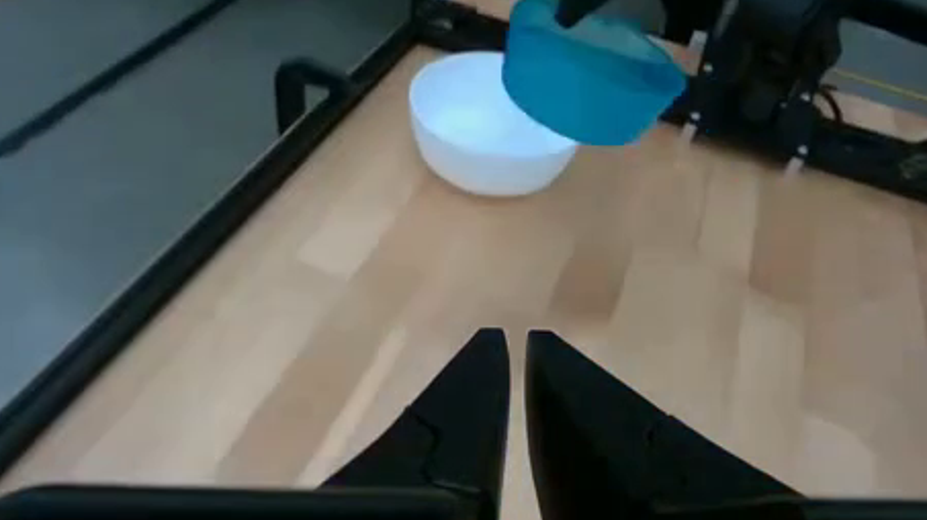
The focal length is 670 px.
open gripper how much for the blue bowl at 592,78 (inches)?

Something like 4.1 inches.

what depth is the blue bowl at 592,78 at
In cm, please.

39.8 centimeters from the camera.

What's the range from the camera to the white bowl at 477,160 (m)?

About 0.538 meters.

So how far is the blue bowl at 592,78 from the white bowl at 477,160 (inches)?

I'd say 6.2 inches.

